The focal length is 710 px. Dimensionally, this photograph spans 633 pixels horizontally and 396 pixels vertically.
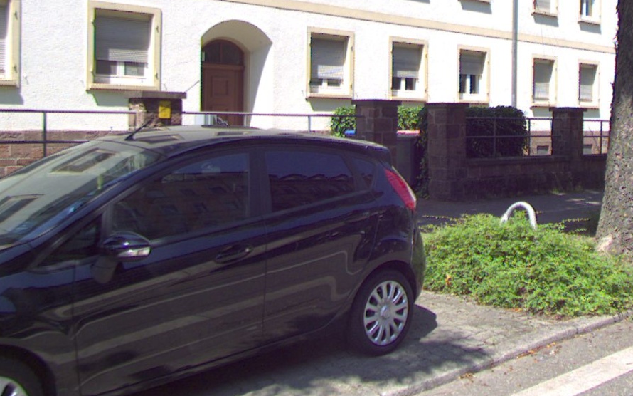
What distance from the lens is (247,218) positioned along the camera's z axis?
5.32m

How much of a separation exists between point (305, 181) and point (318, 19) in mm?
12843

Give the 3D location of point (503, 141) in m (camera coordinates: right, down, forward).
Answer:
(3.63, -1.05, 13.46)

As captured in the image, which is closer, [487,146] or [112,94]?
[487,146]

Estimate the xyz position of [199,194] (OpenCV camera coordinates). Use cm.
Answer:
(-77, -3, 476)

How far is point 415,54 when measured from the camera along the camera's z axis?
19458 mm

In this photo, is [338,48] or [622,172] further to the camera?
[338,48]

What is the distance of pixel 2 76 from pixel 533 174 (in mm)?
9987

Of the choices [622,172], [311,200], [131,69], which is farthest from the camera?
[131,69]

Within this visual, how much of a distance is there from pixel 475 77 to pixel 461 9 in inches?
91.2

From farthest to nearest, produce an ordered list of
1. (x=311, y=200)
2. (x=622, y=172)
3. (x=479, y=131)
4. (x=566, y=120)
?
(x=566, y=120) > (x=479, y=131) > (x=622, y=172) > (x=311, y=200)

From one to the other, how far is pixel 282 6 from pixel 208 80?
241 cm

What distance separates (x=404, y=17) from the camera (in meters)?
18.9

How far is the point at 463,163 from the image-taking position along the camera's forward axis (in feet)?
38.9

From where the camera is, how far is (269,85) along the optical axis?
1659 cm

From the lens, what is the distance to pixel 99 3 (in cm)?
1398

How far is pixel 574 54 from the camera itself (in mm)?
23800

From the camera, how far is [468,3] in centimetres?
2036

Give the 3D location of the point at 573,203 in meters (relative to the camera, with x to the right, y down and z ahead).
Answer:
(4.28, 0.10, 11.55)

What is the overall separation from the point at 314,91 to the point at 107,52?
5.21 meters

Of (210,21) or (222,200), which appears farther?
(210,21)

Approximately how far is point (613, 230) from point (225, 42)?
1119 cm

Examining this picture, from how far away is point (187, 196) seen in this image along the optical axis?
15.5ft
